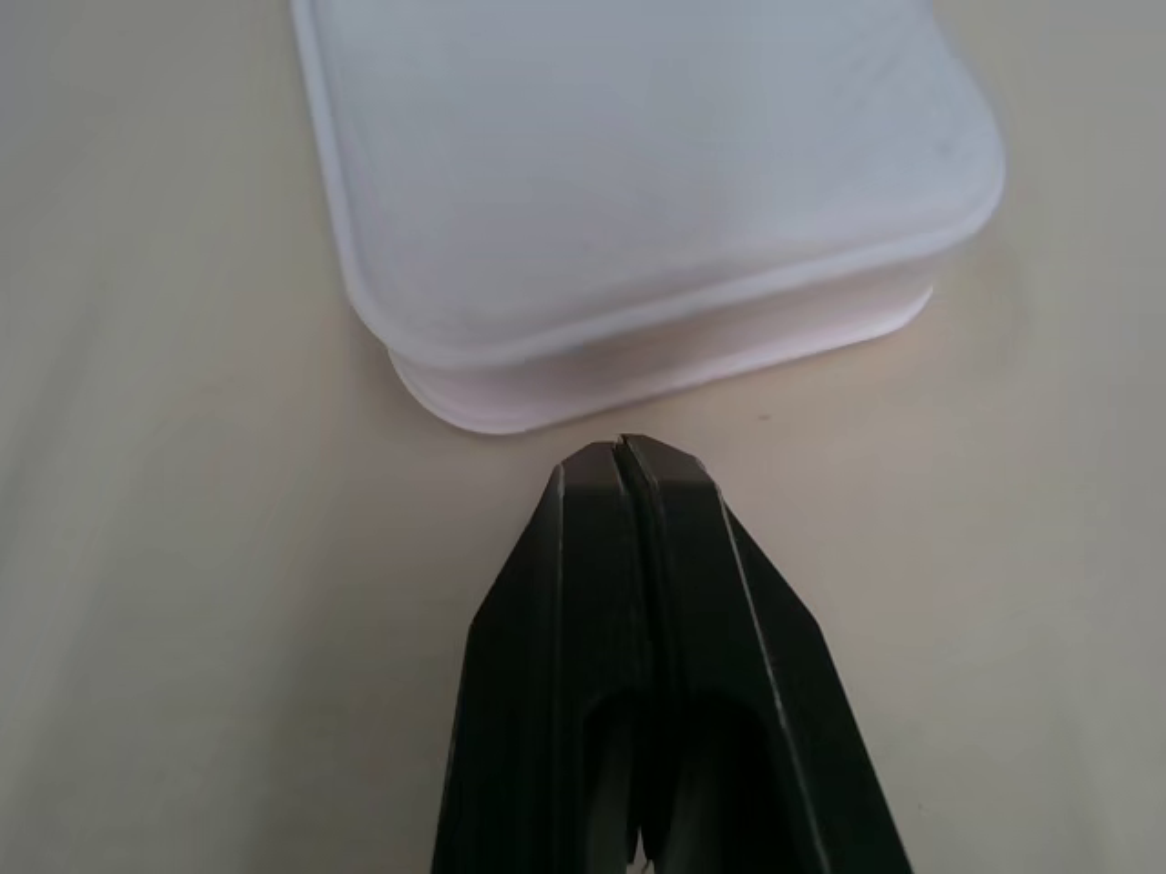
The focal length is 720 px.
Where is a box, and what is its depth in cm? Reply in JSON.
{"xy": [640, 181], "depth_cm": 10.0}
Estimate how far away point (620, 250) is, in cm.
9.5
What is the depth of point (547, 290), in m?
0.093
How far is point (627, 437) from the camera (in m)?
0.079
